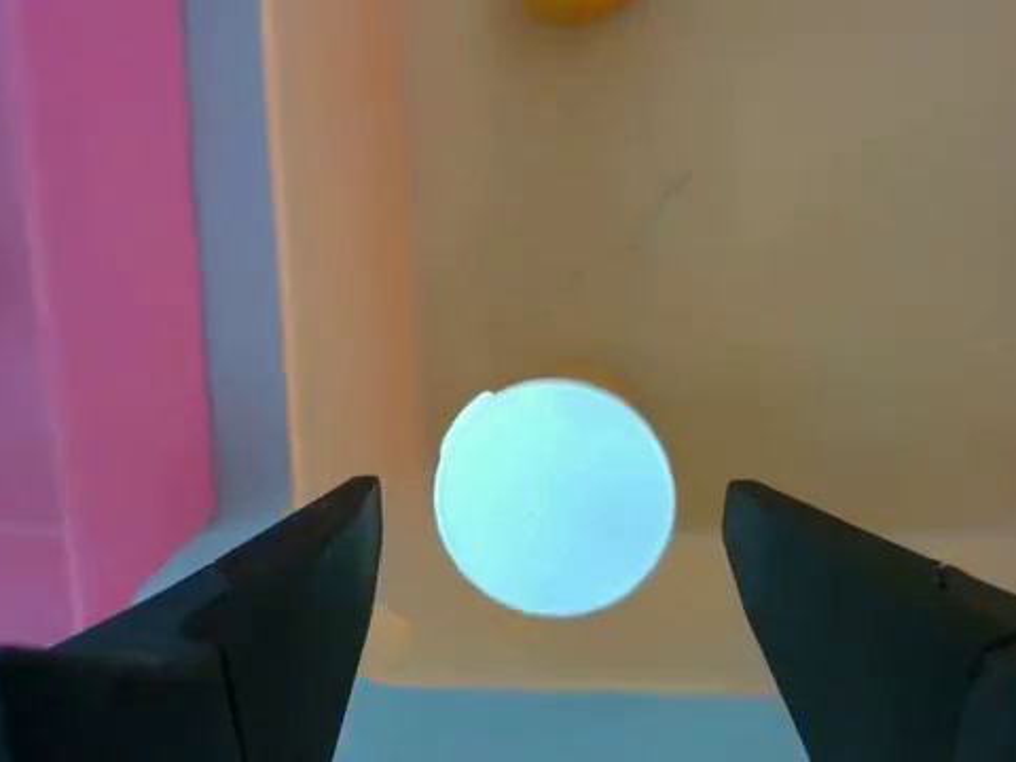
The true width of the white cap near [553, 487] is 5 centimeters.
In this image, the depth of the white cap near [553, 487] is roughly 13 centimeters.
